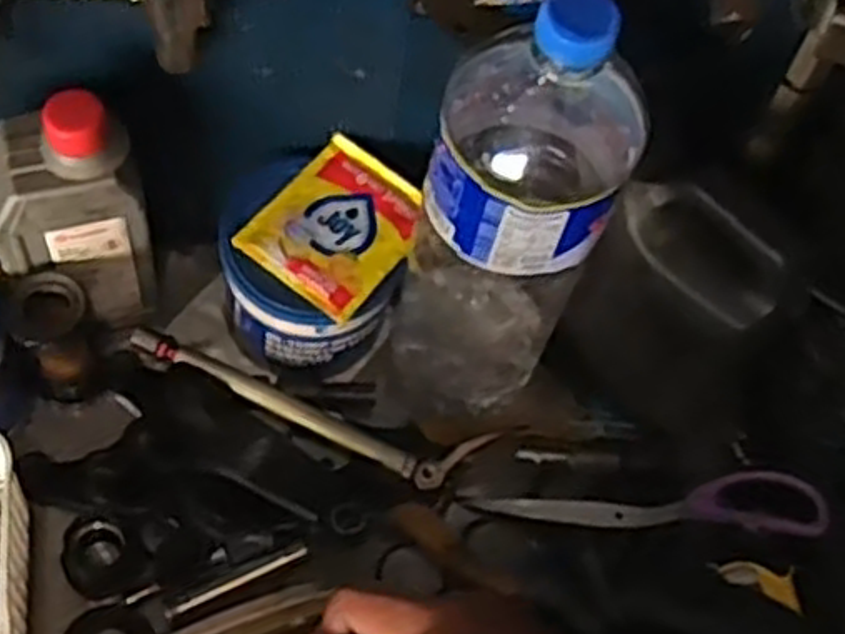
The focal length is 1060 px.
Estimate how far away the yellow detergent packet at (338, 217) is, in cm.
59.8
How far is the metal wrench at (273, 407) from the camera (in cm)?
62.0
